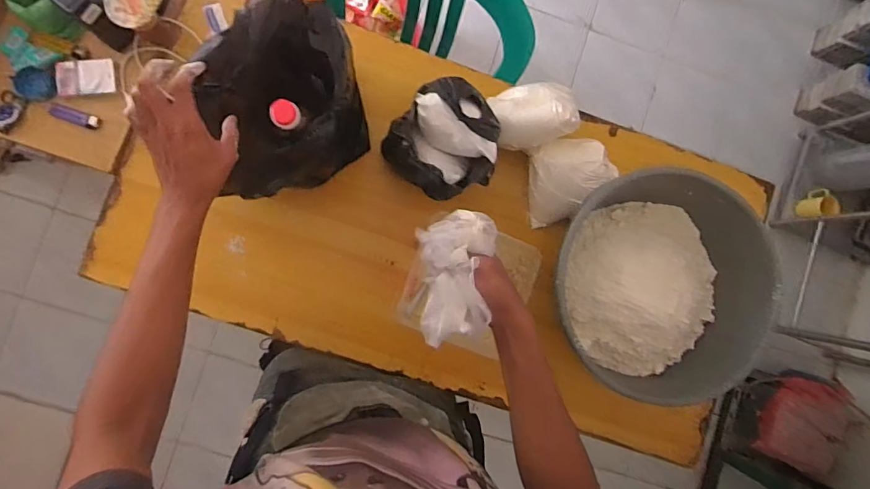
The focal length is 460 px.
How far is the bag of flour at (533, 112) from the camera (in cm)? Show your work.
Opposite edges: (498, 139), (580, 119)
Actual span ≈ 14.8 cm
Span in the image = sqrt((580 - 498)^2 + (139 - 119)^2) = 84 px
Distance from the camera = focal length * actual span / span in the image = 460 * 14.8 / 84 = 81.0 cm
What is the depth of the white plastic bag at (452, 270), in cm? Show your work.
Opposite edges: (456, 209), (460, 334)
Actual span ≈ 14.3 cm
Span in the image = sqrt((460 - 456)^2 + (334 - 209)^2) = 125 px
Distance from the camera = focal length * actual span / span in the image = 460 * 14.3 / 125 = 52.6 cm
